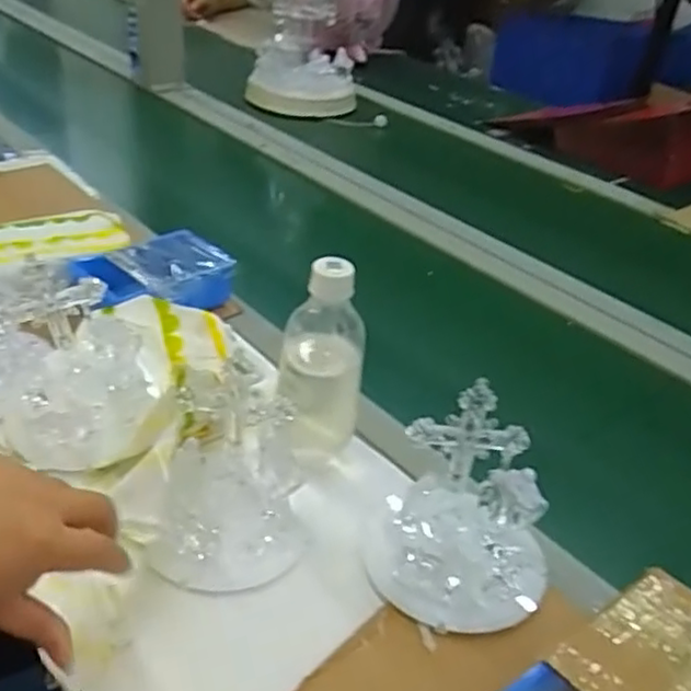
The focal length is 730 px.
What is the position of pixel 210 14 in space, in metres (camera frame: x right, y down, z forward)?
(-0.382, -0.937, 2.074)

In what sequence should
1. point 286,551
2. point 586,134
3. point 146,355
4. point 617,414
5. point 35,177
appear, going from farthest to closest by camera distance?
point 586,134, point 35,177, point 617,414, point 146,355, point 286,551

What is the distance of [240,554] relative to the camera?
510 millimetres

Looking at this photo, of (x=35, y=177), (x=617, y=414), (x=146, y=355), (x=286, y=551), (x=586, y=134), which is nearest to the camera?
(x=286, y=551)

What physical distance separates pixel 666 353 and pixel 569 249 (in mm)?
426

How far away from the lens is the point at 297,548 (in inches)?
20.57

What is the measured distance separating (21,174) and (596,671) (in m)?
0.983

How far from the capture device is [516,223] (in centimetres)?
125.7

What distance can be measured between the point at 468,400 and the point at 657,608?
0.172 m

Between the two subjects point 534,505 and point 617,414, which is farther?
point 617,414

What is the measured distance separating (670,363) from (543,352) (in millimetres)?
142

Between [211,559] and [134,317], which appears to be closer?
[211,559]

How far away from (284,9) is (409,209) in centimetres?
55.8

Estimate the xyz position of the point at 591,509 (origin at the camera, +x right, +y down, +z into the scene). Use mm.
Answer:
(282, 188, 843)

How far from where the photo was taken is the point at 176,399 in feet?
1.733

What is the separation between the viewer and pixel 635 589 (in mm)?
459

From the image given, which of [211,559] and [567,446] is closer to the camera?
[211,559]

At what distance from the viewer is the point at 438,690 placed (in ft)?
1.475

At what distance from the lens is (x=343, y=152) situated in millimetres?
1419

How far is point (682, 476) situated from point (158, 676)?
1.963ft

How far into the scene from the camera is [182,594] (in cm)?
48.5

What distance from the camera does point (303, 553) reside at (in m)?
0.521

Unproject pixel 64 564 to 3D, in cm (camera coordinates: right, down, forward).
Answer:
(-14.3, 11.1, 36.5)
